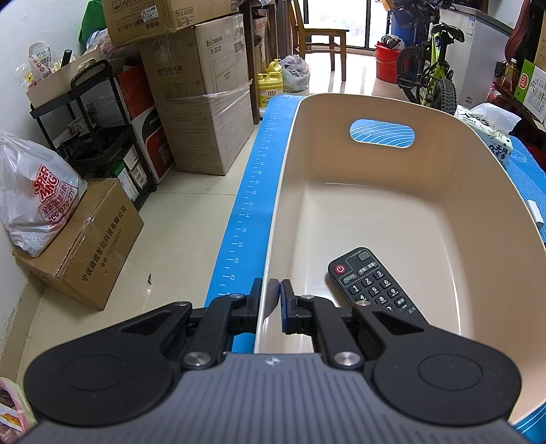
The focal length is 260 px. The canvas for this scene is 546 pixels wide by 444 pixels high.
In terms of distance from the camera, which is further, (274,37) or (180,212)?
(274,37)

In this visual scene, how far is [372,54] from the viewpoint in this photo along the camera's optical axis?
2323 millimetres

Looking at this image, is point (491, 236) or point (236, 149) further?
point (236, 149)

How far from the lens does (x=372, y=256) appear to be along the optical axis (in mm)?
228

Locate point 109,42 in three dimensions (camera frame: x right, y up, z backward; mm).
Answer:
(-543, 597, -545)

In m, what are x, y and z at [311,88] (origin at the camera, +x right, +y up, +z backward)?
(0.267, 0.967, -1.634)

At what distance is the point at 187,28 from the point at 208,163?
564 mm

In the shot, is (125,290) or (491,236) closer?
(491,236)

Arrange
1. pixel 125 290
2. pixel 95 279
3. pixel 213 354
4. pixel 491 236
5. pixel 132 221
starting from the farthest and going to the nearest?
pixel 132 221 → pixel 125 290 → pixel 95 279 → pixel 491 236 → pixel 213 354

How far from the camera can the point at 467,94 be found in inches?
39.61

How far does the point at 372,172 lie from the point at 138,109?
2.884ft

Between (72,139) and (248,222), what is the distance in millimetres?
862

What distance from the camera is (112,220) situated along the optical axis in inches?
28.19

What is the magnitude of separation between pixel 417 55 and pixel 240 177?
1.233 metres

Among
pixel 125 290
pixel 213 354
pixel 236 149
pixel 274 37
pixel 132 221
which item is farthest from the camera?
pixel 274 37

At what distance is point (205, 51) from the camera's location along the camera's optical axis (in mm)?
666

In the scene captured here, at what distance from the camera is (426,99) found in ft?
2.349

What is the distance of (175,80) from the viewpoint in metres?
0.734

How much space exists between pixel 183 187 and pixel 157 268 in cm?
39.4

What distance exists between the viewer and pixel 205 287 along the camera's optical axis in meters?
0.746

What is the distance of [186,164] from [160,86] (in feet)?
1.253

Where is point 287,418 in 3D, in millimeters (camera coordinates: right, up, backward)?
(3, -39, -40)

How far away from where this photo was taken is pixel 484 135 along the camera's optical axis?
1.115 feet
